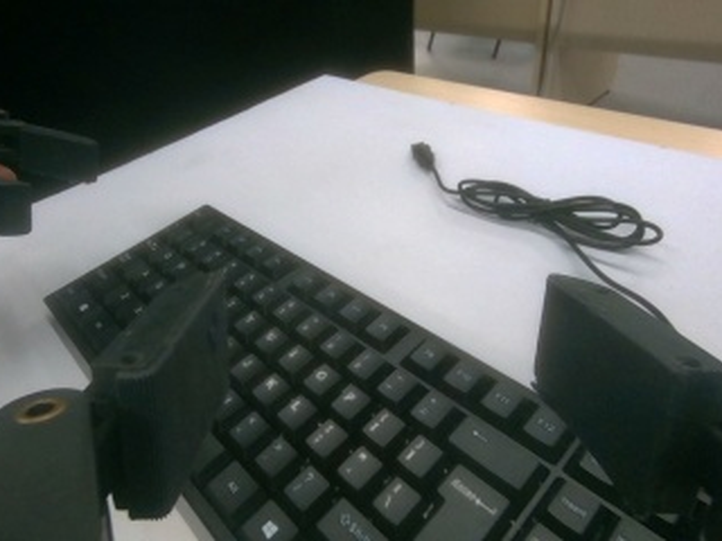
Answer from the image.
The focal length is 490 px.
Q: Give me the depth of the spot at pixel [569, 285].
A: The camera is 99 mm from the spot at pixel [569, 285].
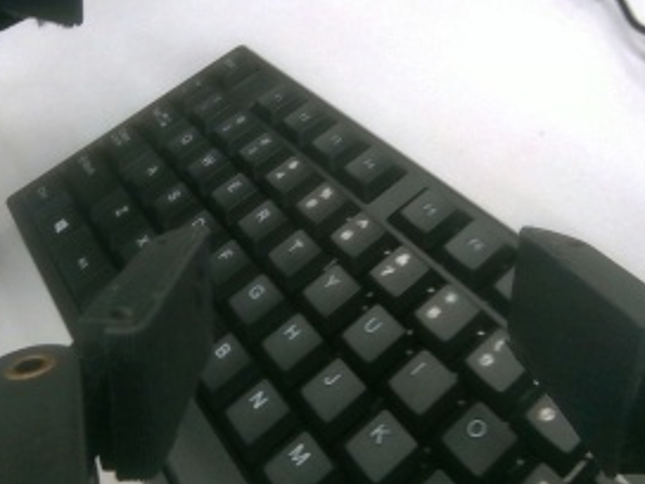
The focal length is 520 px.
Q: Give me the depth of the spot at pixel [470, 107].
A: The camera is 221 mm from the spot at pixel [470, 107].
